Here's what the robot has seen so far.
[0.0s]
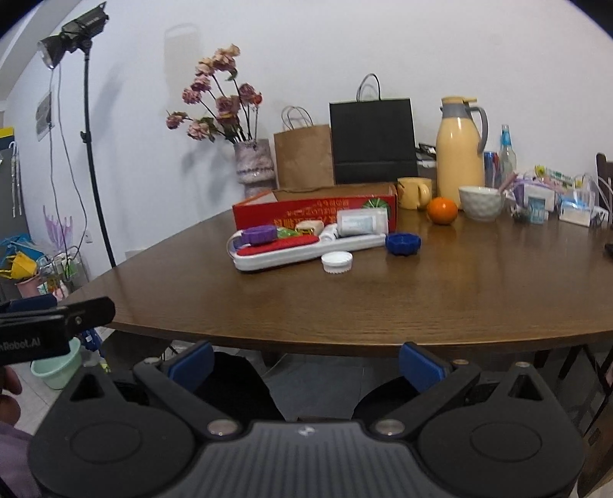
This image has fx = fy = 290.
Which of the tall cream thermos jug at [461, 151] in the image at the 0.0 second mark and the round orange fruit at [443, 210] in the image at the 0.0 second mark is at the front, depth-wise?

The round orange fruit.

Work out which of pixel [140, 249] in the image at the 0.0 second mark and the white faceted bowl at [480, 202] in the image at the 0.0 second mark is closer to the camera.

The white faceted bowl at [480, 202] in the image at the 0.0 second mark.

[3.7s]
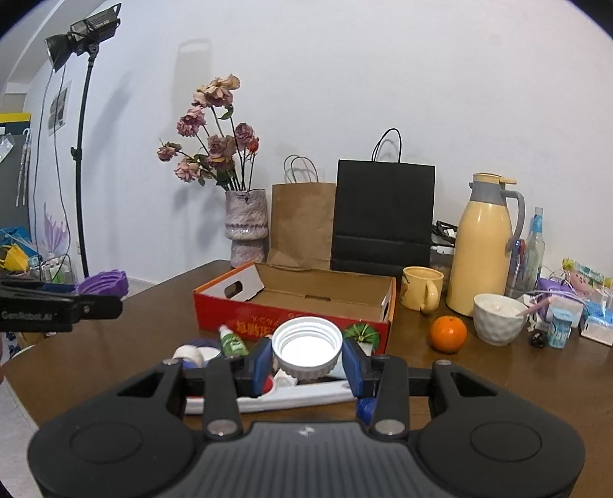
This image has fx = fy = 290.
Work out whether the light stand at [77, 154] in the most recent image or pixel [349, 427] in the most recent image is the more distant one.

The light stand at [77, 154] in the most recent image.

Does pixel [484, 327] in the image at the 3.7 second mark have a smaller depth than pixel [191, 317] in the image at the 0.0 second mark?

No.

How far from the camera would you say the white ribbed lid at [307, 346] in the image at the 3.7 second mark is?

5.9 inches.

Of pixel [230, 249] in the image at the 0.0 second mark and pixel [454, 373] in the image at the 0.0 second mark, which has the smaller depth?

Pixel [454, 373] in the image at the 0.0 second mark.

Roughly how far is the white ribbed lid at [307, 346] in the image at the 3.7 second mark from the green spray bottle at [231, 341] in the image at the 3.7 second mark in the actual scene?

10.9 inches.

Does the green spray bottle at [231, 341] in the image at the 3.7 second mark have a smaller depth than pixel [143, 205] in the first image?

Yes.

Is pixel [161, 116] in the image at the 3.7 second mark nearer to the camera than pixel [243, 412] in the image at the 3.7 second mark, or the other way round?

Pixel [243, 412] in the image at the 3.7 second mark.

